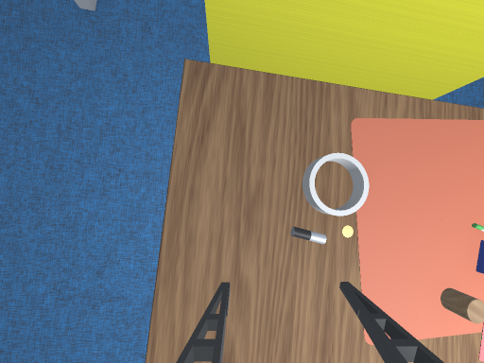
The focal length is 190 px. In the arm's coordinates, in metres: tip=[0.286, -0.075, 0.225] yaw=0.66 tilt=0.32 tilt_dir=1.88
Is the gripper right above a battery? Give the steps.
Battery: pixel (308, 235)
Spot straight below the gripper: (251, 236)
Offset right in the image: about 0.082 m
Offset up in the image: about 0.001 m
Image right, in the arm's axes = (cos(yaw), sin(yaw)) = (cos(0.66), sin(0.66)) = (0.790, 0.613)
Image up, in the arm's axes = (-sin(yaw), cos(yaw)) = (-0.613, 0.790)
Move = offset right * image right + offset up * image up = 0.082 * (0.790, 0.613) + 0.001 * (-0.613, 0.790) = (0.064, 0.051) m
New position = tip + move = (0.286, -0.075) + (0.064, 0.051) = (0.350, -0.024) m
Length of the move = sqrt(0.064^2 + 0.051^2) = 0.082 m
Lined up (within 0.02 m)? 0.082 >= 0.02, so no
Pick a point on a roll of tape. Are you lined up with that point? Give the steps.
Roll of tape: pixel (356, 179)
Spot straight below the gripper: (251, 236)
Offset right in the image: about 0.163 m
Offset up in the image: about 0.083 m
Image right, in the arm's axes = (cos(yaw), sin(yaw)) = (cos(0.66), sin(0.66)) = (0.790, 0.613)
Image up, in the arm's axes = (-sin(yaw), cos(yaw)) = (-0.613, 0.790)
Move = offset right * image right + offset up * image up = 0.163 * (0.790, 0.613) + 0.083 * (-0.613, 0.790) = (0.078, 0.165) m
New position = tip + move = (0.286, -0.075) + (0.078, 0.165) = (0.364, 0.090) m
Length of the move = sqrt(0.078^2 + 0.165^2) = 0.183 m
Lined up (within 0.02 m)? 0.183 >= 0.02, so no
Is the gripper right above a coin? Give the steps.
Coin: pixel (347, 231)
Spot straight below the gripper: (251, 236)
Offset right in the image: about 0.151 m
Offset up in the image: about 0.003 m
Image right, in the arm's axes = (cos(yaw), sin(yaw)) = (cos(0.66), sin(0.66)) = (0.790, 0.613)
Image up, in the arm's axes = (-sin(yaw), cos(yaw)) = (-0.613, 0.790)
Move = offset right * image right + offset up * image up = 0.151 * (0.790, 0.613) + 0.003 * (-0.613, 0.790) = (0.117, 0.095) m
New position = tip + move = (0.286, -0.075) + (0.117, 0.095) = (0.403, 0.020) m
Length of the move = sqrt(0.117^2 + 0.095^2) = 0.151 m
Lined up (within 0.02 m)? 0.151 >= 0.02, so no
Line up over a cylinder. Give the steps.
Cylinder: pixel (463, 305)
Spot straight below the gripper: (251, 236)
Offset right in the image: about 0.306 m
Offset up in the image: about -0.103 m
Image right, in the arm's axes = (cos(yaw), sin(yaw)) = (cos(0.66), sin(0.66)) = (0.790, 0.613)
Image up, in the arm's axes = (-sin(yaw), cos(yaw)) = (-0.613, 0.790)
Move = offset right * image right + offset up * image up = 0.306 * (0.790, 0.613) + (-0.103) * (-0.613, 0.790) = (0.305, 0.106) m
New position = tip + move = (0.286, -0.075) + (0.305, 0.106) = (0.591, 0.031) m
Length of the move = sqrt(0.305^2 + 0.106^2) = 0.323 m
Already lined up (within 0.02 m)? 0.323 >= 0.02, so no
